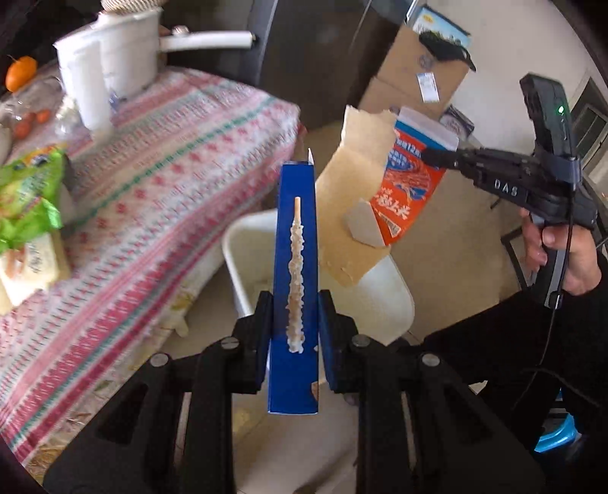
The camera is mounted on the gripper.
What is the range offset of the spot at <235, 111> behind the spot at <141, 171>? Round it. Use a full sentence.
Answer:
Seen from the camera, the spot at <235, 111> lies further off than the spot at <141, 171> by about 9 cm.
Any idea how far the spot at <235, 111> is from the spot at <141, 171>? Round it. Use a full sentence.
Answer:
The Euclidean distance from the spot at <235, 111> to the spot at <141, 171> measures 17 cm.
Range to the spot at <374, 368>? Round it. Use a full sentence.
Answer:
Seen from the camera, the spot at <374, 368> lies at a depth of 6 cm.
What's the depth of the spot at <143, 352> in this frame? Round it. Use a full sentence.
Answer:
The spot at <143, 352> has a depth from the camera of 18 cm.
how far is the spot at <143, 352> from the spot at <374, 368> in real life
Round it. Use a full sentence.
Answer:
The spot at <374, 368> and the spot at <143, 352> are 23 cm apart.
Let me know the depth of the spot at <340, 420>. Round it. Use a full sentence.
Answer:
Along the camera's viewing axis, the spot at <340, 420> is 38 cm out.
